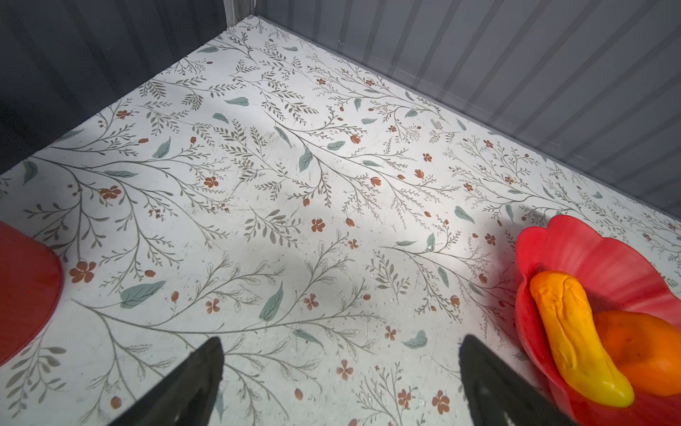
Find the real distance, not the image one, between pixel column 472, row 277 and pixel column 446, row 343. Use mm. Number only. 85
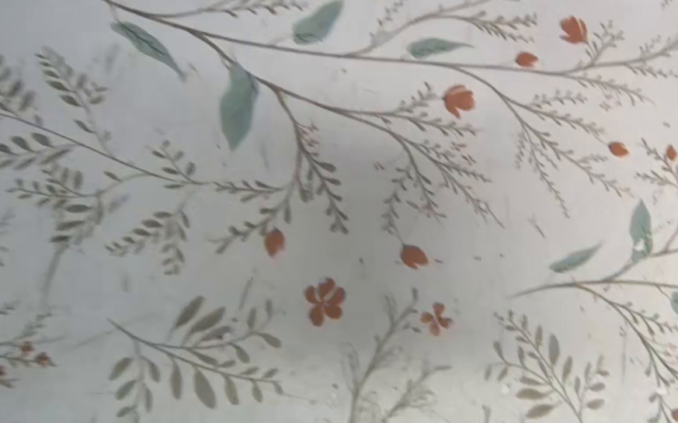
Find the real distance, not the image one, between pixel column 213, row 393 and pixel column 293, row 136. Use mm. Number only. 101
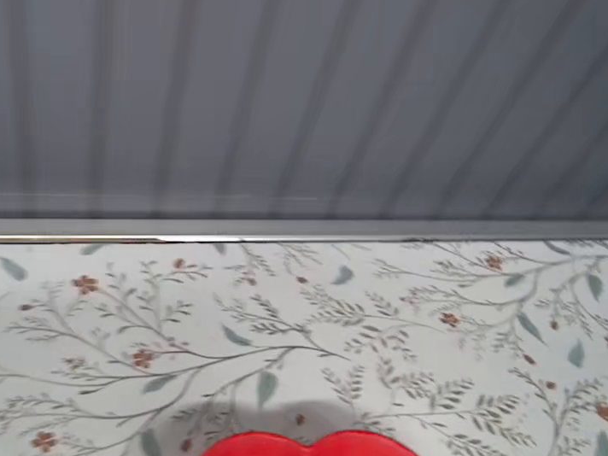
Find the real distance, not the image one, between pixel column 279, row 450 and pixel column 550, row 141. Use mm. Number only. 404
